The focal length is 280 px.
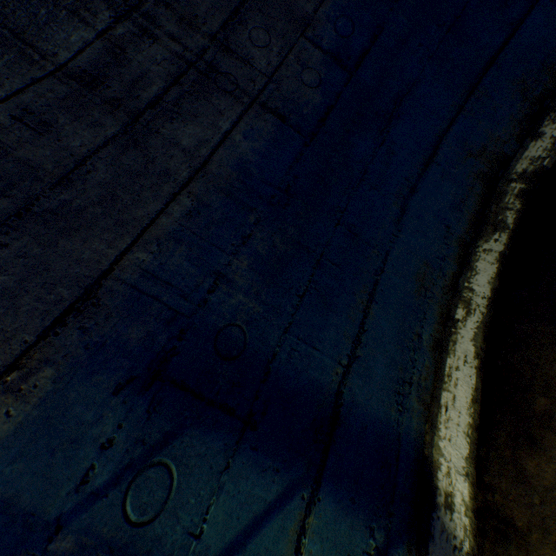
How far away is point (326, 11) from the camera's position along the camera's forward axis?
4.94 ft

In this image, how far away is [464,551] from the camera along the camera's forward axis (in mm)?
961

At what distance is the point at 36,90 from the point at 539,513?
7.60 feet

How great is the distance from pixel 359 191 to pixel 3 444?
1617mm

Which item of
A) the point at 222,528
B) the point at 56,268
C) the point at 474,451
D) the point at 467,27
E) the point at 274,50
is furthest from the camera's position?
the point at 467,27

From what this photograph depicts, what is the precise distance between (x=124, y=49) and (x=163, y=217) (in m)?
0.83

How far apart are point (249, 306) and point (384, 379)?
2.21 ft

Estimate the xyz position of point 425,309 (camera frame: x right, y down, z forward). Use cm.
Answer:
(76, 16, 143)

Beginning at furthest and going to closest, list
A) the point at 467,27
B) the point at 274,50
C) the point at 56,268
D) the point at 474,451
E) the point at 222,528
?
the point at 467,27
the point at 274,50
the point at 474,451
the point at 56,268
the point at 222,528

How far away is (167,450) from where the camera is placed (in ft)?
2.68

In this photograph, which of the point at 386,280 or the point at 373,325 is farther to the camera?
the point at 386,280

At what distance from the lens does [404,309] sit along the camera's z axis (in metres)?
1.39

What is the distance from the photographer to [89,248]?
973mm

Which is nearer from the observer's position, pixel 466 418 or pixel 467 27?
pixel 466 418

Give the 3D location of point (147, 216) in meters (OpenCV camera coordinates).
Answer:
(-0.51, -0.24, 1.08)

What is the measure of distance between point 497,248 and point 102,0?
2304mm

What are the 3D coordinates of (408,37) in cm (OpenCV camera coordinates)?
(74, -135, 156)

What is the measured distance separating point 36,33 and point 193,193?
87 centimetres

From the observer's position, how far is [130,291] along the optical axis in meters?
0.97

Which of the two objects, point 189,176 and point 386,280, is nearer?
point 189,176

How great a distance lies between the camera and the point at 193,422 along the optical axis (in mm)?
875

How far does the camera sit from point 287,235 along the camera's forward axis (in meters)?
1.29

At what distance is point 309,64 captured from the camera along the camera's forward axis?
149 cm
